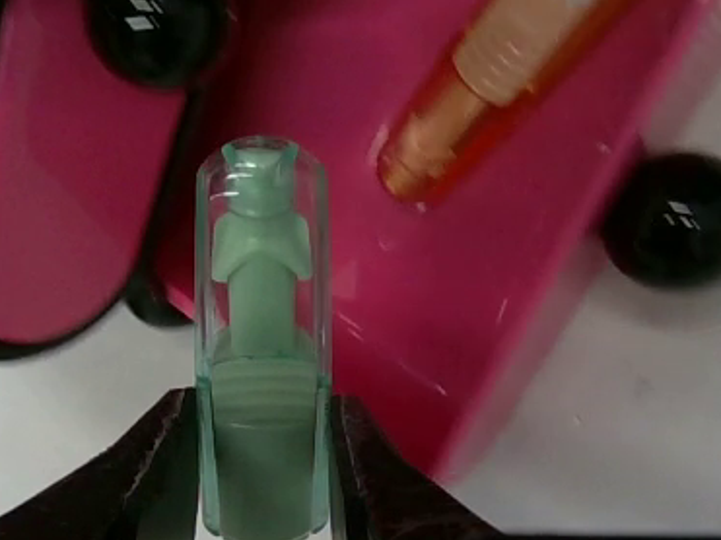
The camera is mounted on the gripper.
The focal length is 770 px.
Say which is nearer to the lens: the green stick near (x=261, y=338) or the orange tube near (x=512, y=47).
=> the green stick
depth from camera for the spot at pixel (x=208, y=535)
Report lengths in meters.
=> 0.298m
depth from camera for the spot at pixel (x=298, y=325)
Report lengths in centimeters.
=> 13.5cm
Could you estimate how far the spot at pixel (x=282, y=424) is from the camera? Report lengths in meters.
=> 0.135m
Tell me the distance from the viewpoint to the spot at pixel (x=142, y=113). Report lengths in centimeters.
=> 18.1cm
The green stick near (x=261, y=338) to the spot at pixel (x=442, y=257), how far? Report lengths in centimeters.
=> 10.0cm
